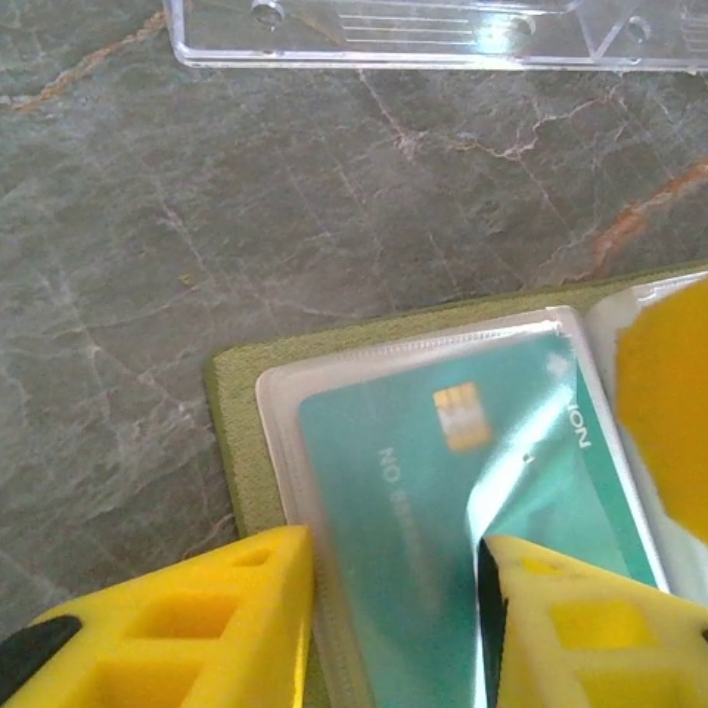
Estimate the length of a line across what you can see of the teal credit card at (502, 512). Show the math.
True span: about 5.5 cm
Edge pixels: (333, 572), (615, 474)
Span in pixels = sqrt((615 - 333)^2 + (572 - 474)^2) = 299 px
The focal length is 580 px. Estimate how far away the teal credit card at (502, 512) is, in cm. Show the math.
Depth = focal length * true span / span in pixels = 580 * 5.5 / 299 = 10.7 cm
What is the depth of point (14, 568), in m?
0.084
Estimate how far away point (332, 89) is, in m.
0.120
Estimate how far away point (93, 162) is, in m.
0.101
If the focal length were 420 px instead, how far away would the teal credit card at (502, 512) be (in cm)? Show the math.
Depth = focal length * true span / span in pixels = 420 * 5.5 / 299 = 7.7 cm
